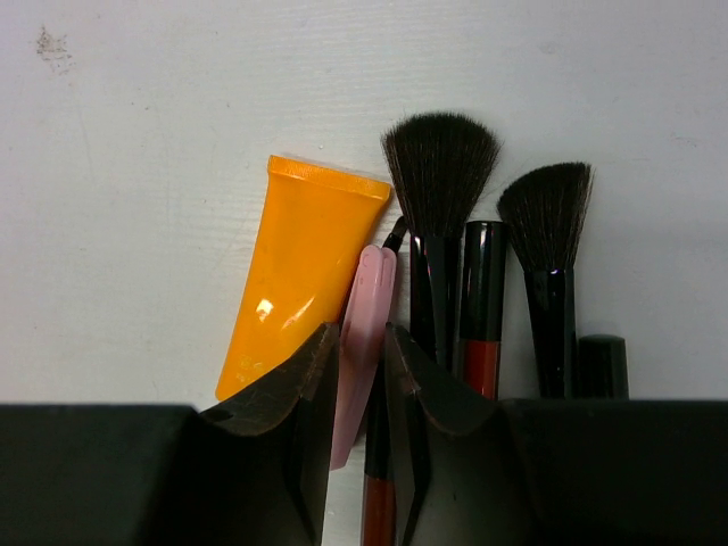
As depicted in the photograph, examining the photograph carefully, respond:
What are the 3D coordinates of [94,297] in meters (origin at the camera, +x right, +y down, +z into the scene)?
(-0.111, 0.011, 0.187)

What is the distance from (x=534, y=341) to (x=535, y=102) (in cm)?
7.9

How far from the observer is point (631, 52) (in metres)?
0.141

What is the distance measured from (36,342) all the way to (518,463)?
0.719 ft

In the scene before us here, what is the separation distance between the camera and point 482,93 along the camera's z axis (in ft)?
0.496

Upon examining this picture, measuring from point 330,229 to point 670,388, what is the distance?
0.396ft

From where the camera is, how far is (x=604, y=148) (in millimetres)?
143

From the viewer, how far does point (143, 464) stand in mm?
35

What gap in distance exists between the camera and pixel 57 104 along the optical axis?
0.189 meters

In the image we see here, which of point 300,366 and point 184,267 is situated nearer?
point 300,366

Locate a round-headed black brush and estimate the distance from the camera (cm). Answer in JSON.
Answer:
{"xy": [440, 171], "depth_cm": 14.3}

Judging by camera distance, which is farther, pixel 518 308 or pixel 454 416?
pixel 518 308

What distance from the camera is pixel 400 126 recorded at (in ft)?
0.480

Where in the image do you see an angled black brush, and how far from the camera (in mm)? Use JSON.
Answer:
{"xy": [548, 216], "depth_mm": 137}

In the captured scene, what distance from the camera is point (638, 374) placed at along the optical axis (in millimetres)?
142

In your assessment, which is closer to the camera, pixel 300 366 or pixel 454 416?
pixel 454 416

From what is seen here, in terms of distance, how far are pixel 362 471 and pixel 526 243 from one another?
99 millimetres

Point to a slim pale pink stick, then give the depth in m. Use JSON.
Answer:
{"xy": [370, 302], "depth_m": 0.144}

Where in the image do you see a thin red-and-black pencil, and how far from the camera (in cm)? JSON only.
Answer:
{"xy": [378, 506], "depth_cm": 14.9}

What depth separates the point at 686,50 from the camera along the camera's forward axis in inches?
5.42

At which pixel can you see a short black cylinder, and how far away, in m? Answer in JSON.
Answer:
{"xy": [603, 364], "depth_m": 0.136}

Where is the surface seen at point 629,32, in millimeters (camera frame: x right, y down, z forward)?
(86, -76, 141)

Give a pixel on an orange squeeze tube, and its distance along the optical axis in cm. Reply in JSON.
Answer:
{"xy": [302, 267], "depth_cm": 15.4}
